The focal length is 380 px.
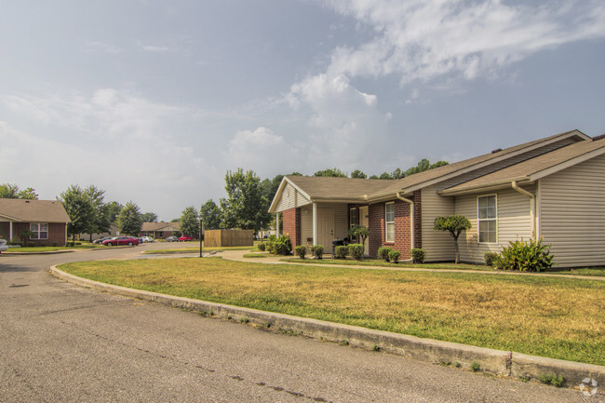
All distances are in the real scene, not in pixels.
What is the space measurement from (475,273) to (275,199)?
55.4 feet

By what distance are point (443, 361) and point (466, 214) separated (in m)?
11.7

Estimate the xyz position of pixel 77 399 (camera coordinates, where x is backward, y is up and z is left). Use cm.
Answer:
(-337, -177, 201)

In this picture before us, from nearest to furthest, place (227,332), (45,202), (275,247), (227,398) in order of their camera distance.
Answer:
(227,398)
(227,332)
(275,247)
(45,202)

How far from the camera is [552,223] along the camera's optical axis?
473 inches

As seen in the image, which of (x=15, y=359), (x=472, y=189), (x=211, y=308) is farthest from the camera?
(x=472, y=189)

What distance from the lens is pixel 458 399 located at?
132 inches

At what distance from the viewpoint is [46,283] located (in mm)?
11477

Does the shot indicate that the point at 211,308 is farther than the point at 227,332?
Yes

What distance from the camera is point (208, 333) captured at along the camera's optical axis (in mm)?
5613

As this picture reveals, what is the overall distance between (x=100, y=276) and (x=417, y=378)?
1085 cm

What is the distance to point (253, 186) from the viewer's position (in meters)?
56.5

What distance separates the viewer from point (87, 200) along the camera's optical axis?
162 feet

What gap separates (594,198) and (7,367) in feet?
51.0

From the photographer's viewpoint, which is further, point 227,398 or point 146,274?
point 146,274

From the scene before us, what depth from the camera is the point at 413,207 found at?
15156 millimetres

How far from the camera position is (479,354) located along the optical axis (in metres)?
4.10

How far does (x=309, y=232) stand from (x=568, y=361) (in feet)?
58.9

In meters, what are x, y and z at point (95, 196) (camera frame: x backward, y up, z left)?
(-60.75, 0.75, 33.31)

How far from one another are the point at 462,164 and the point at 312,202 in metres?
7.35

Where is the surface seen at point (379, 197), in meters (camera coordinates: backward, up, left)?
(-17.39, 0.17, -3.54)

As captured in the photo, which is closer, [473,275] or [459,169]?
[473,275]

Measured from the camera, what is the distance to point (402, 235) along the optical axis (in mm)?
15820
